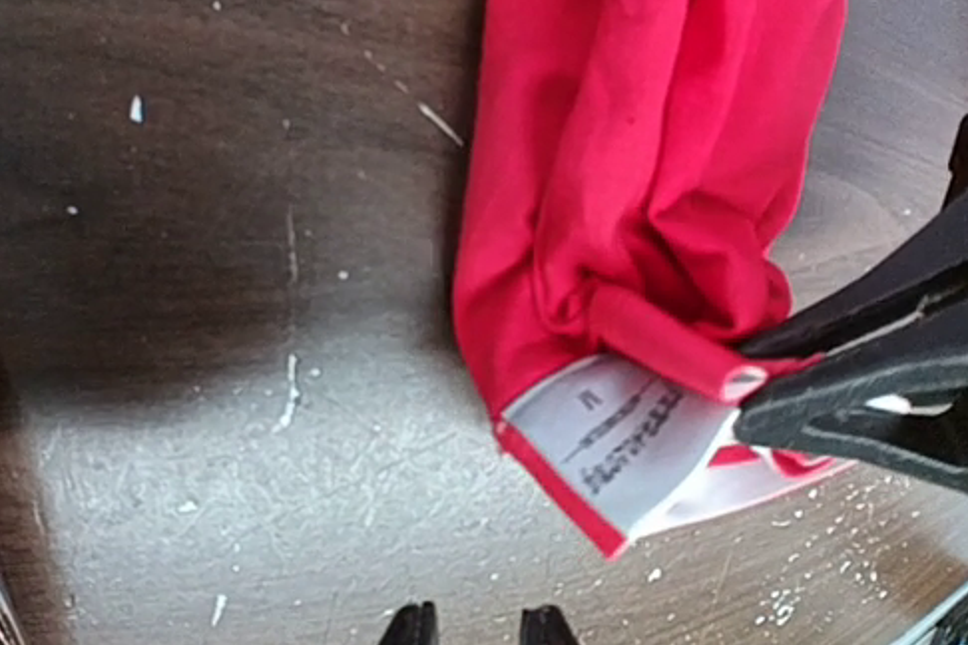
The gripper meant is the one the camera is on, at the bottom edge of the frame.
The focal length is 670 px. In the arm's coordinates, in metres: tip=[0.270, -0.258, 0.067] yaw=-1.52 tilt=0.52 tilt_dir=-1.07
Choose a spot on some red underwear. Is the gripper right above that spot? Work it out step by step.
Red underwear: at (654, 132)
Spot straight below the gripper: (361, 474)
Offset right in the image ≈ 0.054 m
Offset up in the image ≈ 0.073 m
Image right, in the arm's axes = (cos(yaw), sin(yaw)) = (cos(-1.52), sin(-1.52)) = (0.051, -0.999)
Image up, in the arm's axes = (-sin(yaw), cos(yaw)) = (0.999, 0.051)
Move = offset right * image right + offset up * image up = 0.054 * (0.051, -0.999) + 0.073 * (0.999, 0.051) = (0.076, -0.050) m
Goal = tip + move = (0.270, -0.258) + (0.076, -0.050) = (0.346, -0.308) m
Length of the move = sqrt(0.076^2 + (-0.050)^2) = 0.091 m
Lined up (within 0.02 m)? 0.091 >= 0.02, so no
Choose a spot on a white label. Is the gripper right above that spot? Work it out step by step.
White label: at (614, 438)
Spot straight below the gripper: (361, 474)
Offset right in the image ≈ 0.039 m
Offset up in the image ≈ 0.016 m
Image right, in the arm's axes = (cos(yaw), sin(yaw)) = (cos(-1.52), sin(-1.52)) = (0.051, -0.999)
Image up, in the arm's axes = (-sin(yaw), cos(yaw)) = (0.999, 0.051)
Move = offset right * image right + offset up * image up = 0.039 * (0.051, -0.999) + 0.016 * (0.999, 0.051) = (0.018, -0.038) m
Goal = tip + move = (0.270, -0.258) + (0.018, -0.038) = (0.288, -0.296) m
Length of the move = sqrt(0.018^2 + (-0.038)^2) = 0.042 m
Lined up (within 0.02 m)? 0.042 >= 0.02, so no
